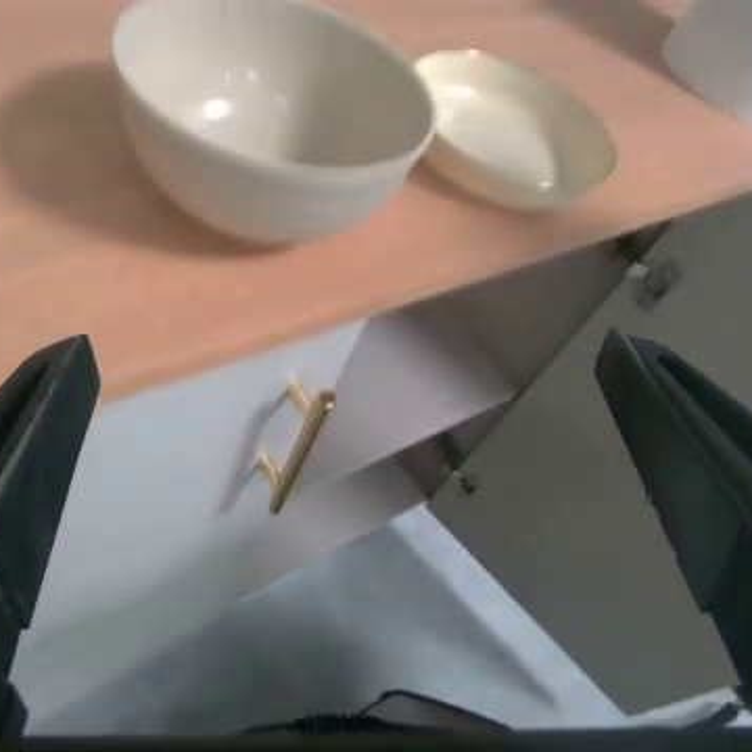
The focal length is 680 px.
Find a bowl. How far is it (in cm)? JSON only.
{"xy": [276, 105], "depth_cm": 37.0}
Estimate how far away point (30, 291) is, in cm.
26.5
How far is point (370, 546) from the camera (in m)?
1.121
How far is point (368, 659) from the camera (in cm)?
101.0
